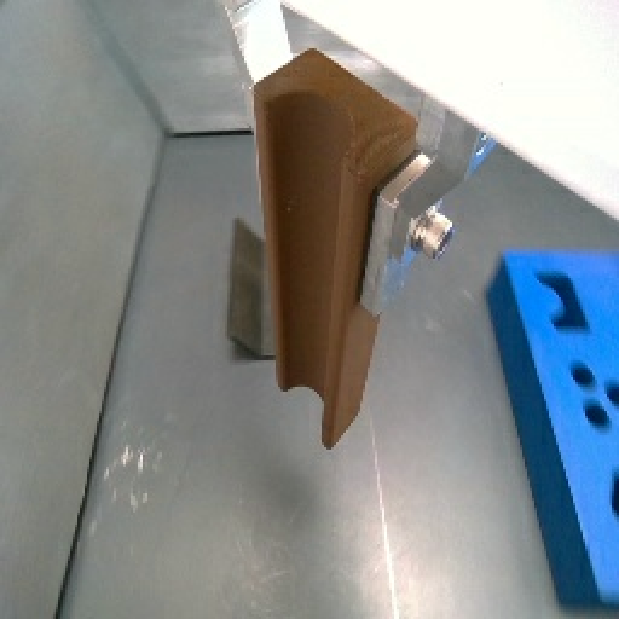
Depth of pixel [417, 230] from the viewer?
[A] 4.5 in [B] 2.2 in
A
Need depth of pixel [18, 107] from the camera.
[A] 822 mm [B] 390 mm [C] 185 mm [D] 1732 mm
B
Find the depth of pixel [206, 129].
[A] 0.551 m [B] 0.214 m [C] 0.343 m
A
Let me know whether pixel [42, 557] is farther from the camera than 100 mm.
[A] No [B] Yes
B
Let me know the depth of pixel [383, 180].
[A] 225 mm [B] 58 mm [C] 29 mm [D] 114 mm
D
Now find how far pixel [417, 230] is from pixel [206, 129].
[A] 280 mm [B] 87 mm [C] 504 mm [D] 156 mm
C
